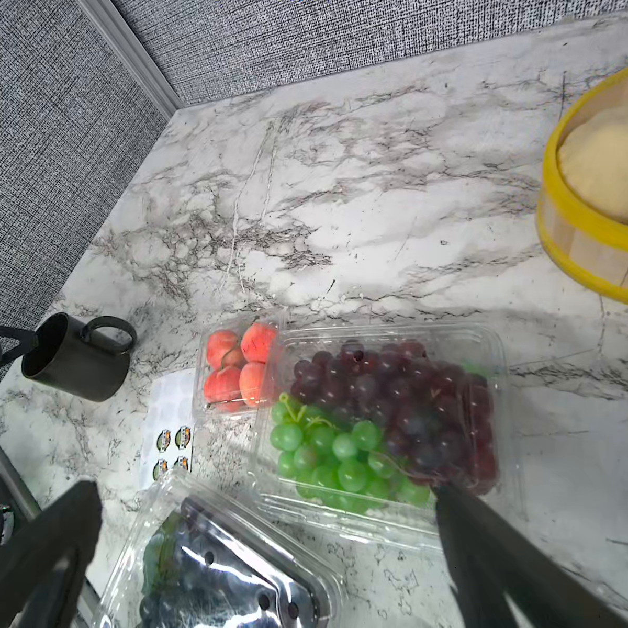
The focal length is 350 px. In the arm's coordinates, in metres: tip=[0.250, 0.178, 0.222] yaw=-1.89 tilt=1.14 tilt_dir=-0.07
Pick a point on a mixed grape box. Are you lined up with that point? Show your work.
Mixed grape box: pixel (382, 414)
Where the gripper would land if lowered vertically: (410, 546)
Offset right in the image ~ 0.008 m, after correcting for the viewing angle (in raw pixels, the point is left of the landing spot)
Offset up in the image ~ 0.066 m
Image right, in the arm's axes = (cos(yaw), sin(yaw)) = (cos(-1.89), sin(-1.89)) = (-0.314, -0.949)
Image up, in the arm's axes = (-sin(yaw), cos(yaw)) = (0.949, -0.314)
Move = offset right * image right + offset up * image up = 0.008 * (-0.314, -0.949) + 0.066 * (0.949, -0.314) = (0.060, -0.028) m
Goal = tip + move = (0.250, 0.178) + (0.060, -0.028) = (0.310, 0.150) m
Length of the move = sqrt(0.060**2 + (-0.028)**2) = 0.066 m
Lined up (within 0.02 m)? 0.066 >= 0.02, so no
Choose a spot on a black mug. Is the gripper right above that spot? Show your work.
Black mug: pixel (76, 359)
Where the gripper would land if lowered vertically: (410, 546)
Offset right in the image ~ -0.346 m
Offset up in the image ~ 0.184 m
Image right, in the arm's axes = (cos(yaw), sin(yaw)) = (cos(-1.89), sin(-1.89)) = (-0.314, -0.949)
Image up, in the arm's axes = (-sin(yaw), cos(yaw)) = (0.949, -0.314)
Move = offset right * image right + offset up * image up = -0.346 * (-0.314, -0.949) + 0.184 * (0.949, -0.314) = (0.283, 0.271) m
Goal = tip + move = (0.250, 0.178) + (0.283, 0.271) = (0.533, 0.449) m
Length of the move = sqrt(0.283**2 + 0.271**2) = 0.392 m
Lined up (within 0.02 m)? 0.392 >= 0.02, so no
